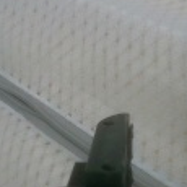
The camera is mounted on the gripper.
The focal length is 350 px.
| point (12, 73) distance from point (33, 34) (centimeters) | 2.6 |
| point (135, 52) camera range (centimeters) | 18.2 |
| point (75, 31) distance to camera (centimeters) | 20.0 |
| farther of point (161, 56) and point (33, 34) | point (33, 34) |
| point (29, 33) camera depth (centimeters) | 21.3 |
